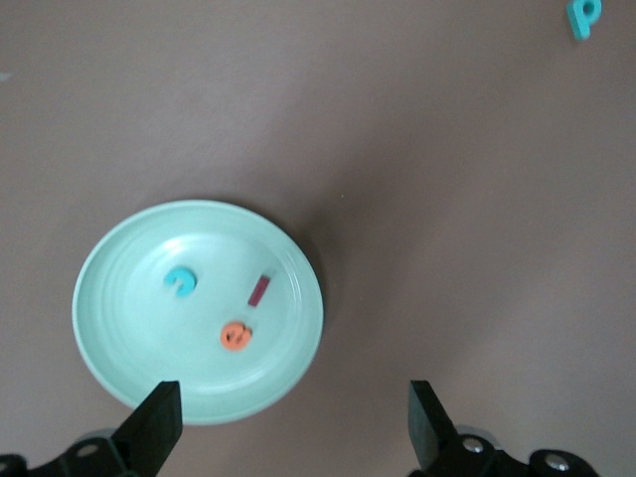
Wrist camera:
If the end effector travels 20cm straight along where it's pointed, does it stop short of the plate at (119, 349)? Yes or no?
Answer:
no
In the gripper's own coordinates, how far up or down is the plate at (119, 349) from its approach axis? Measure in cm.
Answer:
You'd move 4.1cm down.
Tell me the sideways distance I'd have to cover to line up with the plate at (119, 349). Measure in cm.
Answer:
Just about 16.0cm left.
